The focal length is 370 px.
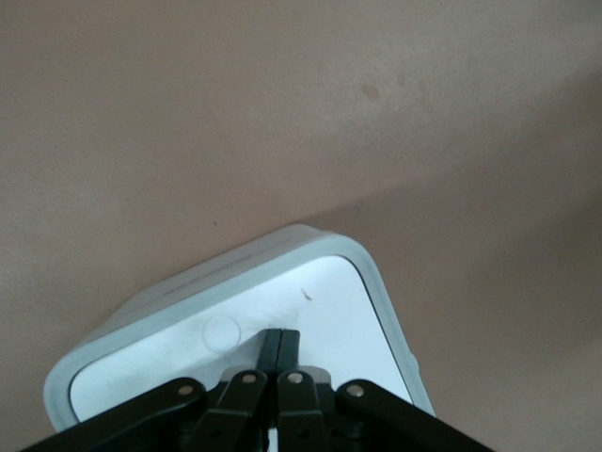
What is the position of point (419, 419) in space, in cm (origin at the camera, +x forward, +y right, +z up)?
(9.7, 3.1, -5.1)

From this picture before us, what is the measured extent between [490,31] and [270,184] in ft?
0.68

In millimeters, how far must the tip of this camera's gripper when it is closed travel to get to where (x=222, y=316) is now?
39

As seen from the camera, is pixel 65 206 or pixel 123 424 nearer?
pixel 123 424

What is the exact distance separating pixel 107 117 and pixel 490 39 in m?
0.29

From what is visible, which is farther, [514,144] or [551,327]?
[551,327]

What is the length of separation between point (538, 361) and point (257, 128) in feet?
1.02

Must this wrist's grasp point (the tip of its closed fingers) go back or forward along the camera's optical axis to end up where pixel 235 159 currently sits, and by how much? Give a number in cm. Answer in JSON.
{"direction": "forward", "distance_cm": 9.3}

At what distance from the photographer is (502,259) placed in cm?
30.2

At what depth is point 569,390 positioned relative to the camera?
12.96 inches

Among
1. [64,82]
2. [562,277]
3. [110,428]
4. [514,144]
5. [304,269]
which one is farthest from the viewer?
[562,277]

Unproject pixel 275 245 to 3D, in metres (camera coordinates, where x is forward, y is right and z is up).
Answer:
(0.213, -0.017, -0.009)

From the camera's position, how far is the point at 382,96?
10.65 inches

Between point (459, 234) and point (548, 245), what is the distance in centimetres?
8.6

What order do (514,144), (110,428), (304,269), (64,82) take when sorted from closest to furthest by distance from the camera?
1. (110,428)
2. (304,269)
3. (64,82)
4. (514,144)

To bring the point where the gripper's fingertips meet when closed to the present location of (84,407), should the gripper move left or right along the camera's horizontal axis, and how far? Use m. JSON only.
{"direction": "left", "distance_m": 0.077}

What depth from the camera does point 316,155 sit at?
0.27 metres

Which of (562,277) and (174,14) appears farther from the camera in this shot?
(562,277)

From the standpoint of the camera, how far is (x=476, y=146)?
288 mm

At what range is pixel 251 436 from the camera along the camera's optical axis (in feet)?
0.31

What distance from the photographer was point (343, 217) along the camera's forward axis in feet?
0.90

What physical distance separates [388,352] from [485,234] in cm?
18.5

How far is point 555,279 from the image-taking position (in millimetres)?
314

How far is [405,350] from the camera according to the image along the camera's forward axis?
0.518ft

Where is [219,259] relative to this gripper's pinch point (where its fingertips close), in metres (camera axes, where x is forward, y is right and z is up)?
(0.087, -0.048, 0.042)

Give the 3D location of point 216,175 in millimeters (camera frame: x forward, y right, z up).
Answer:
(257, -61, 38)

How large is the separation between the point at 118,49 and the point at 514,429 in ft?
1.44
